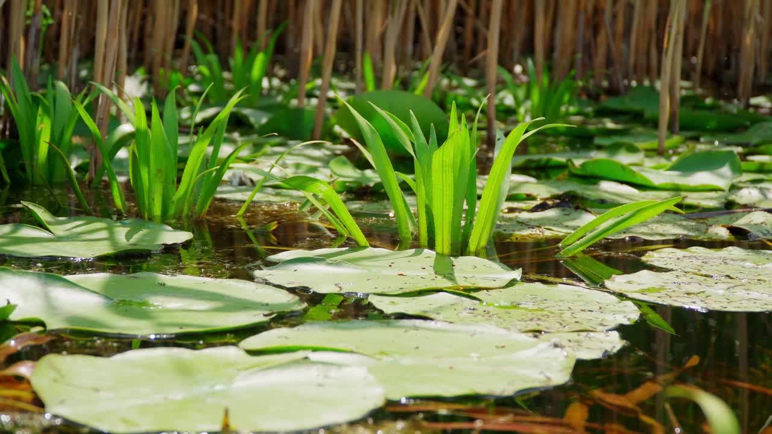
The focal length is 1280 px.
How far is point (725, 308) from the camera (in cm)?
111.9
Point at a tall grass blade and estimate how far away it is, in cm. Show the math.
Pixel: (614, 222)
Endpoints: (560, 246), (683, 196)
Apparent size = √((683 - 560)² + (246 - 196)²) = 133 px
True size ≈ 13.2 cm
Distance from the camera = focal length × true size / apparent size = 1280 × 13.2 / 133 = 127.0 cm
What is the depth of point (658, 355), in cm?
101.9
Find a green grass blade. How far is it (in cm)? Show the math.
Pixel: (386, 175)
Endpoints: (344, 101), (411, 237)
Apparent size = √((411 - 344)² + (237 - 101)²) = 152 px
True size ≈ 15.6 cm
Distance from the camera = focal length × true size / apparent size = 1280 × 15.6 / 152 = 131.4 cm
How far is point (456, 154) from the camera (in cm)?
127.3
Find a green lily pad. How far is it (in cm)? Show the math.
Pixel: (429, 354)
Endpoints: (244, 340), (570, 371)
Apparent size = √((570 - 244)² + (371 - 340)²) = 327 px
True size ≈ 25.3 cm
Distance from the camera = focal length × true size / apparent size = 1280 × 25.3 / 327 = 99.0 cm
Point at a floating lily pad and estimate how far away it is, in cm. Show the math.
Pixel: (204, 390)
Endpoints: (34, 387), (383, 393)
Apparent size = √((383 - 34)² + (393 - 387)²) = 349 px
True size ≈ 25.0 cm
Distance from the camera = focal length × true size / apparent size = 1280 × 25.0 / 349 = 91.7 cm
